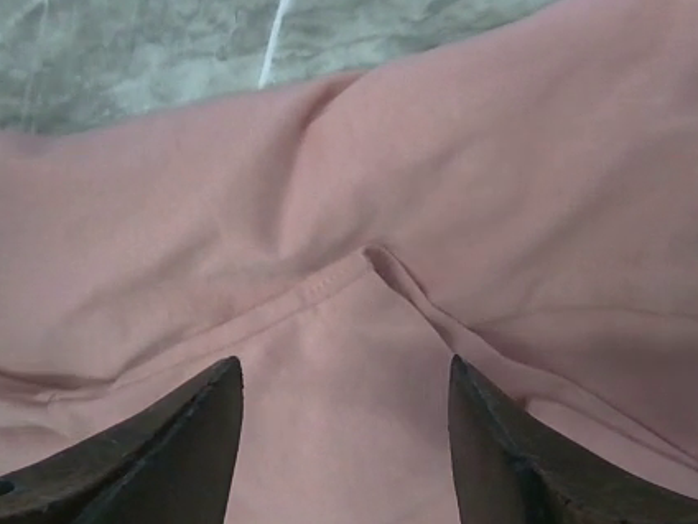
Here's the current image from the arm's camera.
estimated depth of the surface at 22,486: 0.076 m.
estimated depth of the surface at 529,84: 0.178 m.
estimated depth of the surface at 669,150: 0.176 m.
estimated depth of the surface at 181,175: 0.204 m.
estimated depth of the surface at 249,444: 0.216 m.
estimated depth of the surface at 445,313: 0.205 m.
